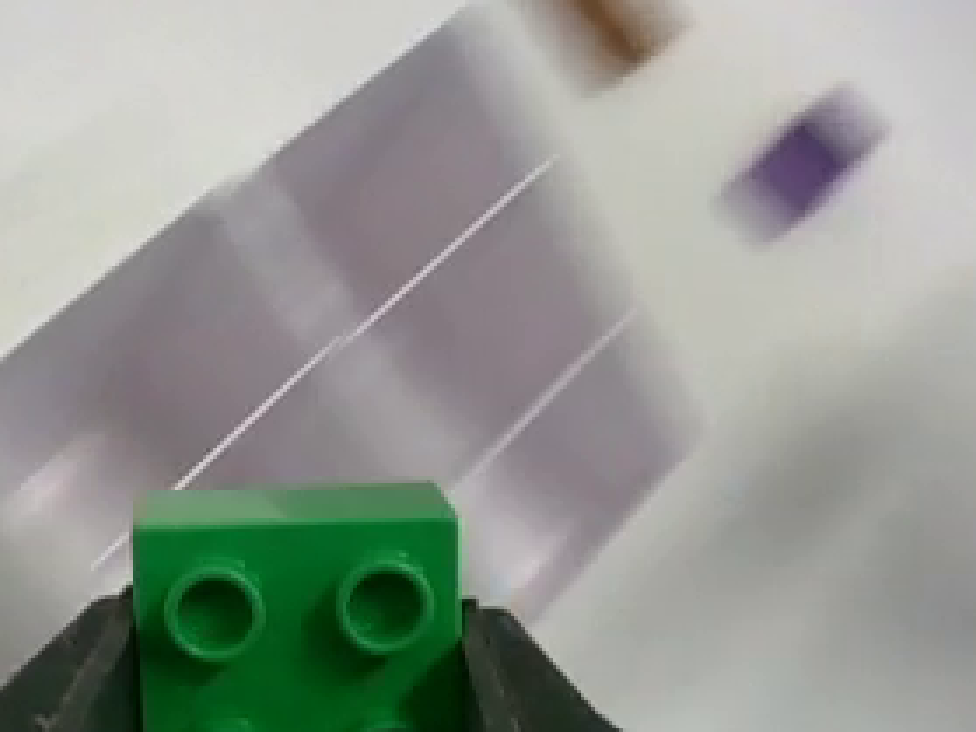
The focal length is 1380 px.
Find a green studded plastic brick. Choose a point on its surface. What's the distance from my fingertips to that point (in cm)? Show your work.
Where the fingertips would meet: pixel (307, 635), depth ≈ 14.9 cm
Green studded plastic brick: pixel (299, 611), depth ≈ 13.1 cm
Forward = object depth - fingertip depth = 13.1 - 14.9 = -1.8 cm
Right of the fingertips ≈ 0.0 cm
Down from the fingertips ≈ -0.5 cm
Total distance = √(forward² + right² + down²) = √((-1.8)² + 0.0² + (-0.5)²) = 1.9 cm
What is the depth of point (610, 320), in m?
0.43
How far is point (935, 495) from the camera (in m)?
0.56
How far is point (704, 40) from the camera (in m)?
0.59
